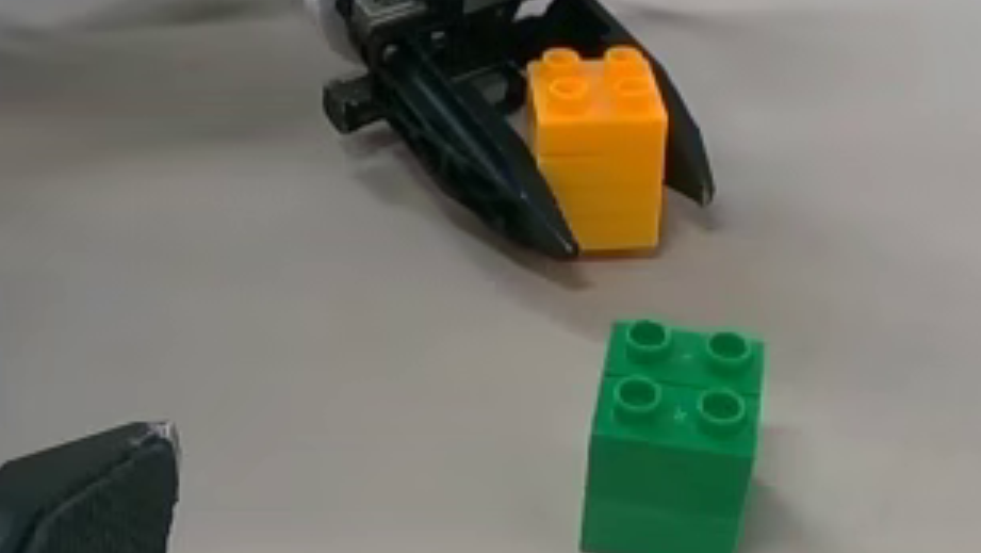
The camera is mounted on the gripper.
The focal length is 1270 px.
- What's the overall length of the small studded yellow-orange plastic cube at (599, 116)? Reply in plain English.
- 1.8 inches.
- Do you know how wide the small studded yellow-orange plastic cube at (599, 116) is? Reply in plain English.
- I'd put it at 1.2 inches.
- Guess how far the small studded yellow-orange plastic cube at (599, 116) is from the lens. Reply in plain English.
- Estimated at 11.6 inches.
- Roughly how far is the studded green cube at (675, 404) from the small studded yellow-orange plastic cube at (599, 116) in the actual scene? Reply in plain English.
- 3.5 inches
